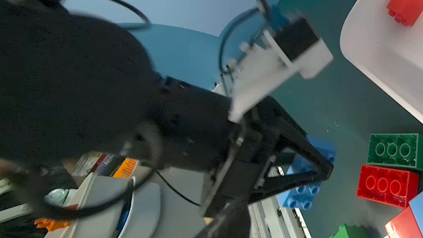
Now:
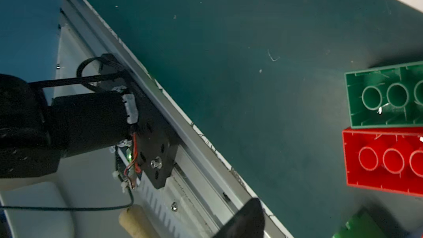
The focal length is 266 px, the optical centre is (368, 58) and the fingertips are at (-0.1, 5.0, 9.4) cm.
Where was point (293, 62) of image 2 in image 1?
[346, 128]
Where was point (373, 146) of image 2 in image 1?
[374, 175]
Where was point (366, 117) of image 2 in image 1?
[375, 159]
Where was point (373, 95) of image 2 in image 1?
[381, 148]
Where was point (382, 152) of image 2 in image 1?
[378, 179]
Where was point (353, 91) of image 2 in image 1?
[372, 144]
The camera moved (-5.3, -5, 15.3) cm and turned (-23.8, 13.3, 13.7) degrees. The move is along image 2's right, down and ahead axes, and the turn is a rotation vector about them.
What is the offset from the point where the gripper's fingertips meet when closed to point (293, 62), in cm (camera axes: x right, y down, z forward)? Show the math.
In image 1: (346, 128)
Lens distortion: small, but non-square pixels can throw off triangulation
Depth ≈ 20.9 cm
Right of the camera = (x - centre x) · depth / focal length = (293 - 368) · 20.9 / 266 = -5.9 cm
Down from the camera = (y - centre y) · depth / focal length = (62 - 58) · 20.9 / 266 = 0.3 cm
From the fingertips = (right, down, depth) - fingertips = (-5.9, 0.3, 20.9) - (-0.1, 5.0, 9.4) = (-5.8, -4.7, 11.5) cm
Between the fingers? no
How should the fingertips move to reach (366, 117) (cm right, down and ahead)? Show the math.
In image 1: (375, 159)
Lens distortion: small, but non-square pixels can throw off triangulation
Depth ≈ 16.2 cm
Right of the camera ≈ -0.1 cm
Down from the camera ≈ 3.4 cm
From the fingertips = (right, down, depth) - fingertips = (-0.1, 3.4, 16.2) - (-0.1, 5.0, 9.4) = (0.0, -1.6, 6.8) cm
Between the fingers? no
